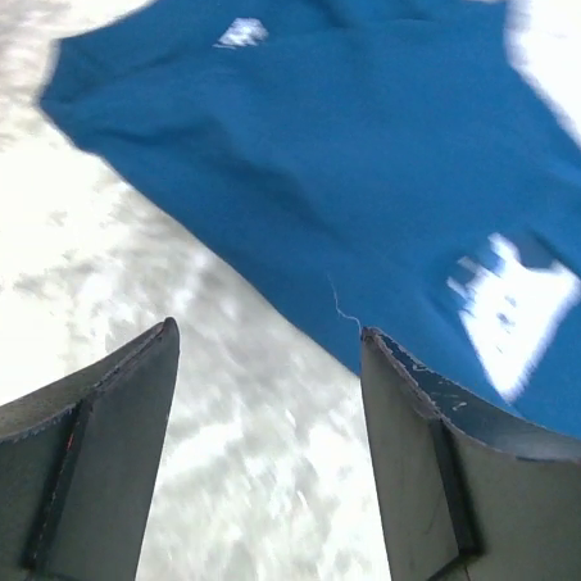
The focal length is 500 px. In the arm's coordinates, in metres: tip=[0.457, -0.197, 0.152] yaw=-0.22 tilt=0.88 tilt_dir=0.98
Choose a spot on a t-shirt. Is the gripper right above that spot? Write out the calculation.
T-shirt: at (336, 122)
Going straight down, the gripper lands at: (175, 288)
Offset right in the picture ≈ 0.093 m
Offset up in the picture ≈ 0.097 m
Picture right, in the arm's axes = (cos(yaw), sin(yaw)) = (cos(-0.22), sin(-0.22)) = (0.976, -0.218)
Picture up, in the arm's axes = (-sin(yaw), cos(yaw)) = (0.218, 0.976)
Move = offset right · picture right + offset up · picture up = 0.093 · (0.976, -0.218) + 0.097 · (0.218, 0.976) = (0.112, 0.074) m
Target = tip + move = (0.457, -0.197) + (0.112, 0.074) = (0.569, -0.123) m
Distance to move = √(0.112² + 0.074²) = 0.134 m
Lined up (within 0.02 m)? 0.134 ≥ 0.02, so no
